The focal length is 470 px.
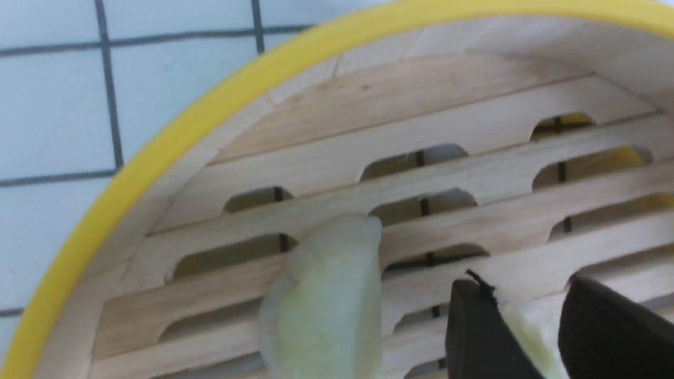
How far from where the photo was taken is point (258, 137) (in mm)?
125

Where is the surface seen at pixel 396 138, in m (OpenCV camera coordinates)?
(0.015, -0.016, 0.130)

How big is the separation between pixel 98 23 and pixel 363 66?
0.085 m

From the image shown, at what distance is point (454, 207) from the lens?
131 mm

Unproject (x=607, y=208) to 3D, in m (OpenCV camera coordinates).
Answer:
(0.077, 0.004, 0.138)

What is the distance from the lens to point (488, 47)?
0.401 ft

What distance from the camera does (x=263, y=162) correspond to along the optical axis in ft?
0.413

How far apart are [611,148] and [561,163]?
0.014 metres

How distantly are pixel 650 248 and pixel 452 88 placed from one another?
7.3 centimetres

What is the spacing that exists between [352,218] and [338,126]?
2.5cm

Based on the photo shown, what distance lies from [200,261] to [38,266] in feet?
0.189

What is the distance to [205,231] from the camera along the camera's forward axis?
0.403 feet

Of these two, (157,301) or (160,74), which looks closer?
(157,301)

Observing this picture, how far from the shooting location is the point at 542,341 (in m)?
0.120

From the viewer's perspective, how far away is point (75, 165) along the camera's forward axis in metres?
0.146

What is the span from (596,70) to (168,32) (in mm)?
125

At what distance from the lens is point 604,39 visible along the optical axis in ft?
0.360

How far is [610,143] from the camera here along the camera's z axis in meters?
0.132

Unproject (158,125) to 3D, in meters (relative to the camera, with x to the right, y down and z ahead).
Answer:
(-0.056, -0.022, 0.147)
